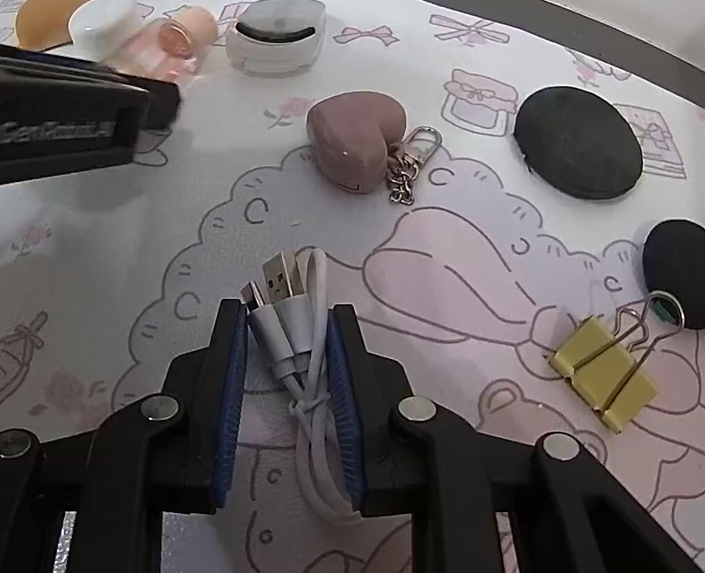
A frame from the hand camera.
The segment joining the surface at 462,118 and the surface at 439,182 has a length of 1.4 inches.
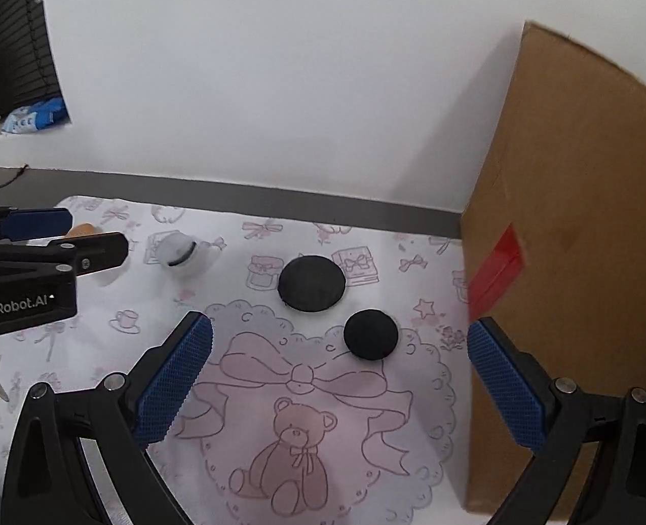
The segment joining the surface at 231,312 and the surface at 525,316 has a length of 8.5 inches.
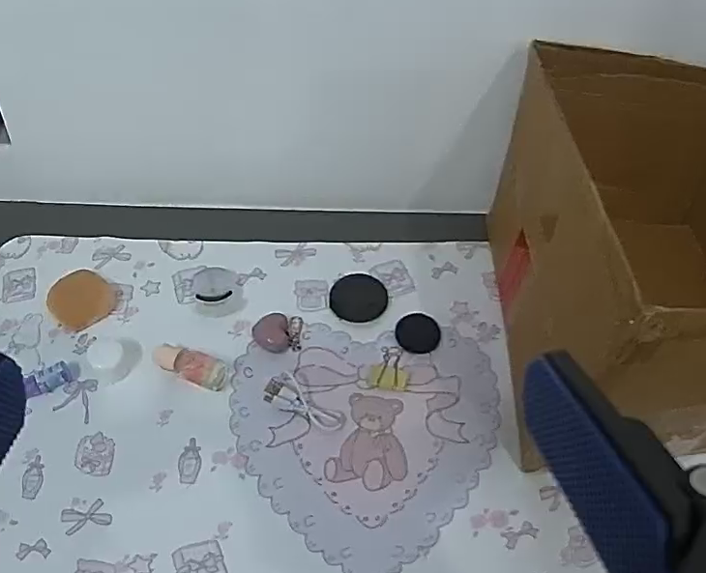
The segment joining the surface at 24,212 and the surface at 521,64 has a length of 21.8 inches.
